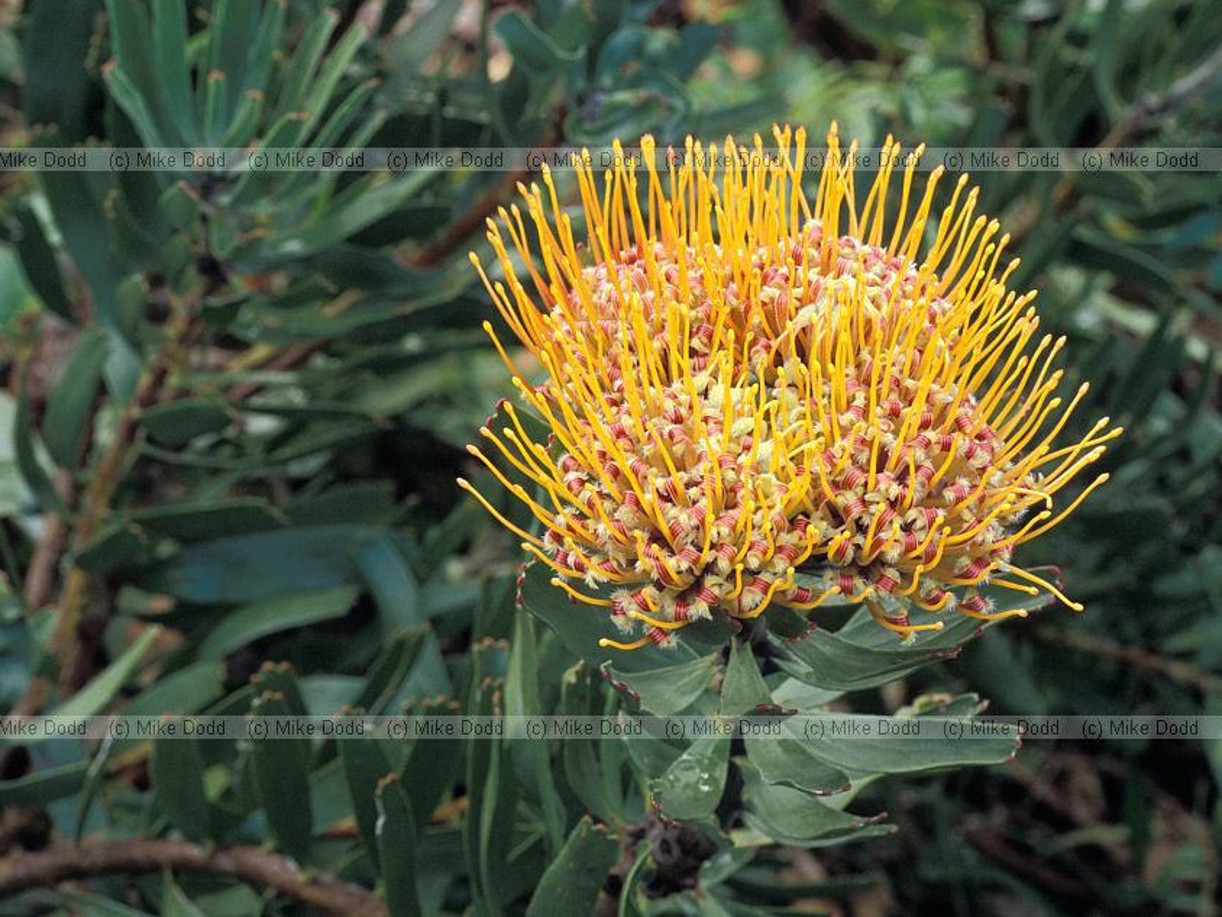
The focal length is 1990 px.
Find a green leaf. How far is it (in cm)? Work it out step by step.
Pixel: (262, 564)
Opposite edges: (138, 581), (372, 532)
Size in the image = sqrt((372 - 138)^2 + (581 - 532)^2) = 239 px
True size: about 5.2 cm
Distance from the camera = focal length * true size / size in the image = 1990 * 5.2 / 239 = 43.3 cm
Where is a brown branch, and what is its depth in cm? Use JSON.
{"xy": [76, 575], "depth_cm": 42.5}
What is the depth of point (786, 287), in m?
0.309
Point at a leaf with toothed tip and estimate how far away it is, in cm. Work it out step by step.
Pixel: (946, 633)
Opposite edges: (836, 633), (1053, 599)
Size in the image = sqrt((1053 - 836)^2 + (633 - 599)^2) = 220 px
True size: about 3.5 cm
Distance from the camera = focal length * true size / size in the image = 1990 * 3.5 / 220 = 31.7 cm
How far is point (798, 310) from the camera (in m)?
0.310
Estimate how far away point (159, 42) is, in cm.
37.1
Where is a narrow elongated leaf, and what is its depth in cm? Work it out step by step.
Pixel: (283, 781)
Opposite edges: (265, 693), (298, 859)
Size in the image = sqrt((298 - 265)^2 + (859 - 693)^2) = 169 px
True size: about 3.1 cm
Distance from the camera = focal length * true size / size in the image = 1990 * 3.1 / 169 = 36.5 cm
